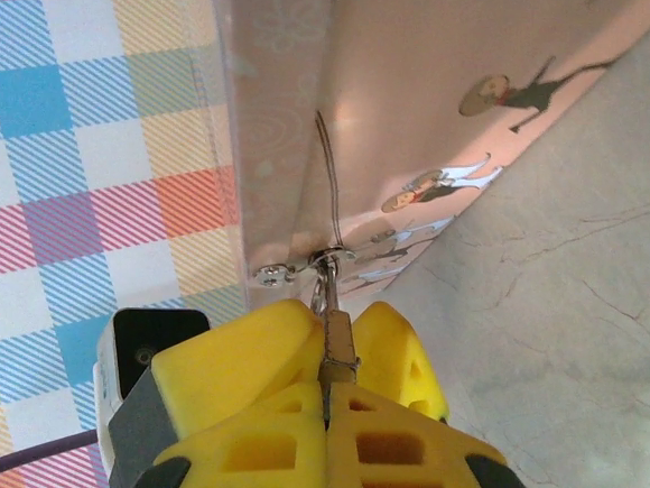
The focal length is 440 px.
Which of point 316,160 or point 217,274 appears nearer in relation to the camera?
point 316,160

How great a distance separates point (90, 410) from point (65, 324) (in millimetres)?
128

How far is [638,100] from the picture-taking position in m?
0.10

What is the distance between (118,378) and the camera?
16.6 cm

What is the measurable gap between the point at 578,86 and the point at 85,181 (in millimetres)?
639

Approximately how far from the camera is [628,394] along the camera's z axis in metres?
0.12

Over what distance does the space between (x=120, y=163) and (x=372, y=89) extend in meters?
0.62

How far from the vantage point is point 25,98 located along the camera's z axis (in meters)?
0.58

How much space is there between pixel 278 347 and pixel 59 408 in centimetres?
66.2

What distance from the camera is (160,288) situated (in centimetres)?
63.6

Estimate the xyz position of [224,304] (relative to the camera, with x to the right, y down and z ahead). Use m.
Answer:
(-0.151, 0.091, 0.661)

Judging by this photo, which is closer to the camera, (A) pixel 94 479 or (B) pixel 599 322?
(B) pixel 599 322

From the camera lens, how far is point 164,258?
2.084 feet

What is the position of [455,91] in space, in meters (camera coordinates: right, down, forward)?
(0.027, -0.031, 0.090)

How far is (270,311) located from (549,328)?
91mm

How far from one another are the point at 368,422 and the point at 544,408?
0.348 feet

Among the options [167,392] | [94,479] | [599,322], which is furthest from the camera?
[94,479]

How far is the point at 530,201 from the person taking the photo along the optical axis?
0.440 feet

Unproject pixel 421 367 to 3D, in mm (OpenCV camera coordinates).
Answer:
(27, 34, 122)

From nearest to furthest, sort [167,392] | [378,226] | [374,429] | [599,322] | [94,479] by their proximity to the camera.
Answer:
[374,429], [167,392], [599,322], [378,226], [94,479]

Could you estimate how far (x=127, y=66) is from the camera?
2.010 feet

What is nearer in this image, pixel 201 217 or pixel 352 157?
pixel 352 157

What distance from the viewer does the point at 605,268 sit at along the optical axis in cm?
11.3
